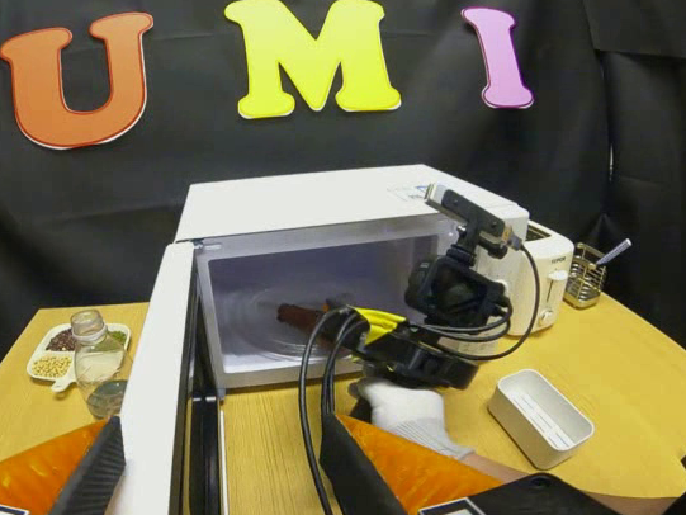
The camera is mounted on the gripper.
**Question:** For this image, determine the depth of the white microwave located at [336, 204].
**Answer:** Approximately 45.8 centimeters.

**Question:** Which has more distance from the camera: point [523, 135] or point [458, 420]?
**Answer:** Point [523, 135].

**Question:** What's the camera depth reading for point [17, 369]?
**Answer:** Approximately 43.0 centimeters.

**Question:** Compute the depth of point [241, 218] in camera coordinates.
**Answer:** Approximately 41.2 centimeters.

